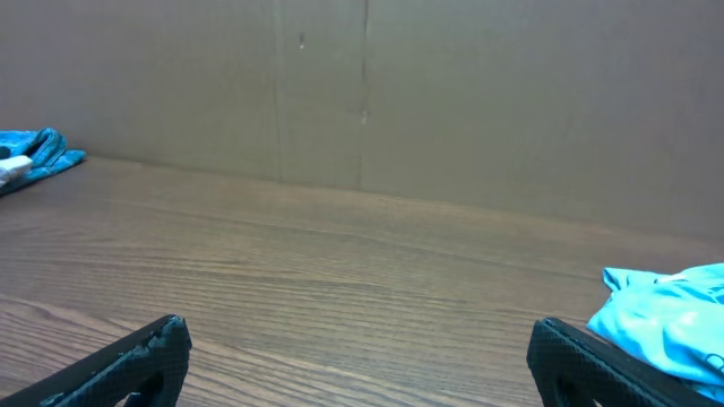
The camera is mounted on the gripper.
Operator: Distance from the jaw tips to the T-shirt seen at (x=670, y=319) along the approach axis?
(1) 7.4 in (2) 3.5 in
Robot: 1
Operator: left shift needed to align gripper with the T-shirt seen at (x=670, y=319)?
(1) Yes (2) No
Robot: 2
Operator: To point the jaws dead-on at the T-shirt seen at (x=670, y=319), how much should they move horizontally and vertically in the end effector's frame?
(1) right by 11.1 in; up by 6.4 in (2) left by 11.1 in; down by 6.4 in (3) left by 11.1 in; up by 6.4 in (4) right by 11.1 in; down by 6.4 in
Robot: 4
